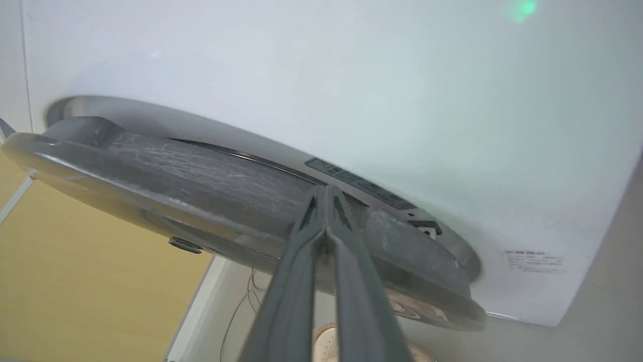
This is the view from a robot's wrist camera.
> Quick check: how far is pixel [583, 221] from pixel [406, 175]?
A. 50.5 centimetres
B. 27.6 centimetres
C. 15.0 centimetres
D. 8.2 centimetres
D.
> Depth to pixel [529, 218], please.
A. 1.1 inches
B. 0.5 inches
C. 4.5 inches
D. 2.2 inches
C.
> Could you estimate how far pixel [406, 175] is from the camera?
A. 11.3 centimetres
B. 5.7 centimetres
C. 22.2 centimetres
A.
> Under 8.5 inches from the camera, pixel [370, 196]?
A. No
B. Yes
B.
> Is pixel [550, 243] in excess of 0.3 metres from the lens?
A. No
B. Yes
A.
